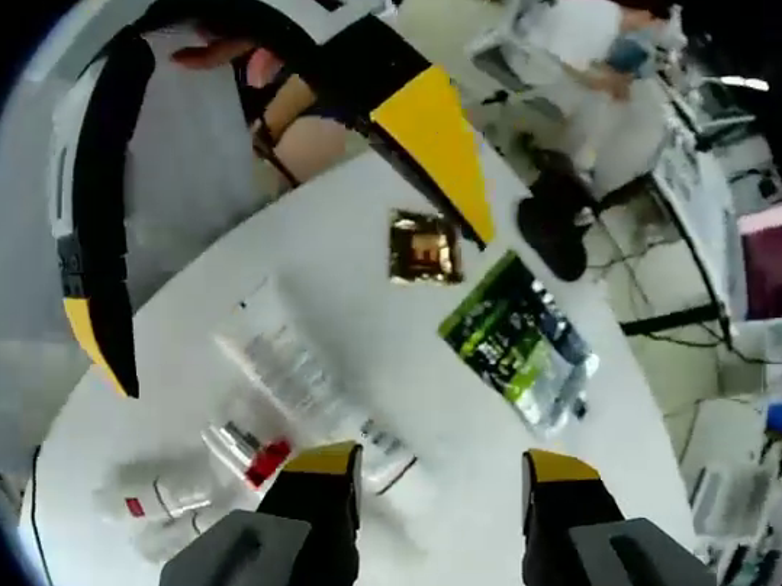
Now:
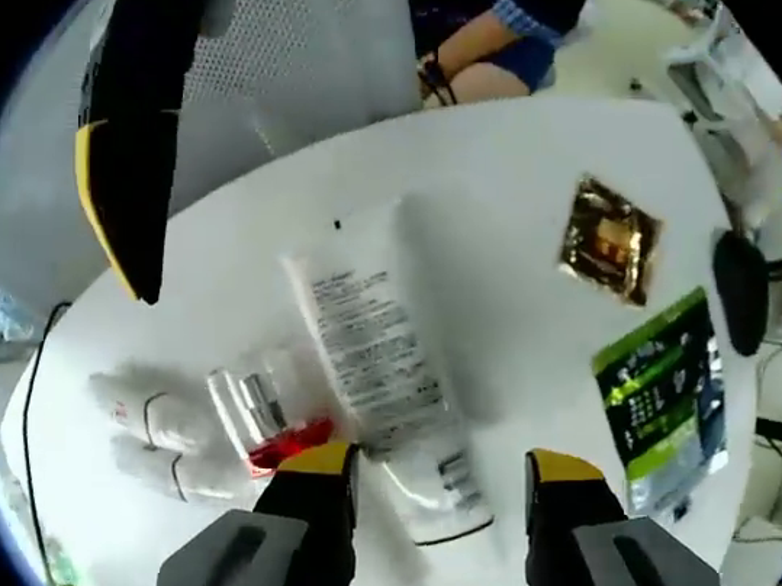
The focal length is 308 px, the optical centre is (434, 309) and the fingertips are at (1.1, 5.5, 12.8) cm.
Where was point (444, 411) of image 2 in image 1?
[351, 395]
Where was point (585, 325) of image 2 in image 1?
[423, 311]
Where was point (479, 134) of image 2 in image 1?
[312, 211]
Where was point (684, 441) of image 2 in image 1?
[543, 360]
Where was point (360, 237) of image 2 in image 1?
[261, 308]
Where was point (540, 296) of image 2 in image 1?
[384, 304]
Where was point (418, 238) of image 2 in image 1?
[295, 297]
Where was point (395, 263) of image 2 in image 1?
[288, 318]
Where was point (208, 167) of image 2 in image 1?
[135, 286]
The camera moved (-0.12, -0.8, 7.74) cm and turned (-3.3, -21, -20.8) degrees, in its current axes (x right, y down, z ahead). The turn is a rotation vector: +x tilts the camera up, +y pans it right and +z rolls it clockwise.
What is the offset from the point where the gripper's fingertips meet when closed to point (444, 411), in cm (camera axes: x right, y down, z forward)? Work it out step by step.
Same point in image 1: (351, 395)
Lens distortion: small
Corrected for the turn = (351, 395) rotated by (3.3, 21, 20.8) degrees = (443, 360)
Parallax in y = 360 - 411 = -51 px
Pixels from centre = 360 - 309 = 51 px
Depth = (focal length · move down - pixels from centre · move ahead) / parallax = (308 · (-0.8) - 51 · 7.74) / (-51) = (-246.4 - 394.74) / (-51) = -641.14 / (-51) = 12.6 cm
Right of the camera = (x - centre x) · depth / focal length = (444 - 434) · 12.6 / 308 = 0.4 cm
Down from the camera = (y - centre y) · depth / focal length = (411 - 309) · 12.6 / 308 = 4.2 cm
Offset = (right, down, depth) - fingertips = (0.4, 4.2, 12.6) - (1.1, 5.5, 12.8) = (-0.7, -1.3, -0.2) cm
Between the fingers? maybe
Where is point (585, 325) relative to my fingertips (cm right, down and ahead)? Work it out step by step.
Same point in image 1: (423, 311)
Lens distortion: too large to triangulate
Depth ≈ 14.7 cm
Right of the camera ≈ 7.9 cm
Down from the camera ≈ 0.8 cm
Offset = (right, down, depth) - fingertips = (7.9, 0.8, 14.7) - (1.1, 5.5, 12.8) = (6.8, -4.7, 1.9) cm
Between the fingers? no
